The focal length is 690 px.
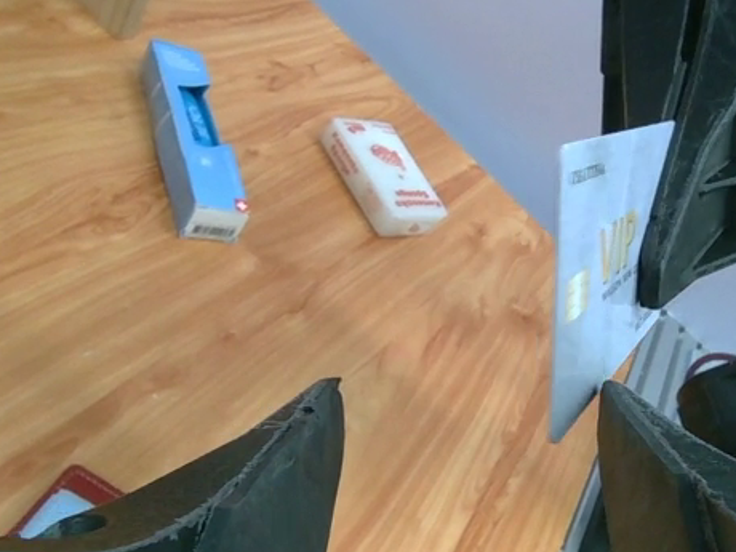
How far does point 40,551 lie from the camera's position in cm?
6.3

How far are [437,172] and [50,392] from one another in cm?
44.0

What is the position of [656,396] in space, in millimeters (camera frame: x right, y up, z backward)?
(289, -120, -652)

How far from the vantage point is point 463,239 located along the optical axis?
0.649 meters

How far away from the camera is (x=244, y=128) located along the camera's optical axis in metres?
0.578

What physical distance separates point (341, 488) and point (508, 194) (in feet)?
1.618

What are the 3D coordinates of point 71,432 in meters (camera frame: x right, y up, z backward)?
(-0.141, -0.076, -0.354)

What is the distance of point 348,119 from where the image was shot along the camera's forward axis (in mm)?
615

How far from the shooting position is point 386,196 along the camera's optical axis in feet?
1.881

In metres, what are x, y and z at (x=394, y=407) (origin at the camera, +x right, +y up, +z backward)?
(0.019, -0.089, -0.469)

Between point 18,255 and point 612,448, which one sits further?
point 18,255

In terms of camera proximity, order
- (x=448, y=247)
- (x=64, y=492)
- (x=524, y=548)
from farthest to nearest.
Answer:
(x=448, y=247)
(x=524, y=548)
(x=64, y=492)

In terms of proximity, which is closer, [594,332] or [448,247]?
[594,332]

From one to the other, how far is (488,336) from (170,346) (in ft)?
0.878

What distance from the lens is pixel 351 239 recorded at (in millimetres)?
561

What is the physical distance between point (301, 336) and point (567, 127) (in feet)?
1.415

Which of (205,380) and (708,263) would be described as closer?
(708,263)

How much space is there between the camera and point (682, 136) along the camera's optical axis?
16.7 cm

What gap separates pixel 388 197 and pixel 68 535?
511 mm

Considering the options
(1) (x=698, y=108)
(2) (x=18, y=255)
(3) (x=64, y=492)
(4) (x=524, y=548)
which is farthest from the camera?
(4) (x=524, y=548)

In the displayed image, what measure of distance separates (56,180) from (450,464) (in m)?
0.303

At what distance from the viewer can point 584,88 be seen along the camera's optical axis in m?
0.718

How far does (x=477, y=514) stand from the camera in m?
0.446
